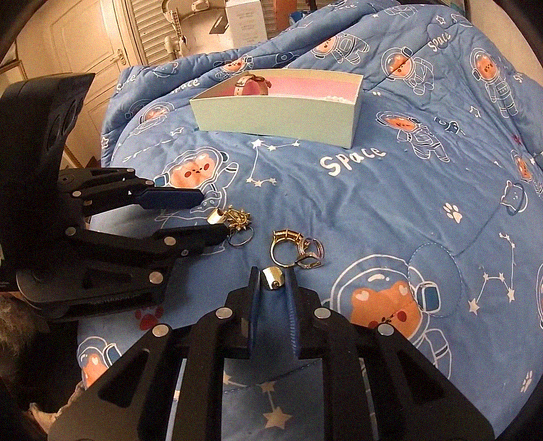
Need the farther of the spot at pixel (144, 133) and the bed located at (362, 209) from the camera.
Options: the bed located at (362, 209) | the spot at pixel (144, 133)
the spot at pixel (144, 133)
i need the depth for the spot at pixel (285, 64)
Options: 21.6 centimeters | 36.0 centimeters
36.0 centimeters
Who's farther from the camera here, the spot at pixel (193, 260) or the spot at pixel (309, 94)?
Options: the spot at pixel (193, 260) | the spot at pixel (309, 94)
the spot at pixel (309, 94)
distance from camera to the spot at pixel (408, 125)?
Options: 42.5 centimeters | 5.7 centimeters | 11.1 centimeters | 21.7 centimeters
21.7 centimeters
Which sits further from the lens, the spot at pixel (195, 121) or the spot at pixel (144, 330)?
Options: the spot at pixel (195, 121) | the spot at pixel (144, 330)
the spot at pixel (195, 121)
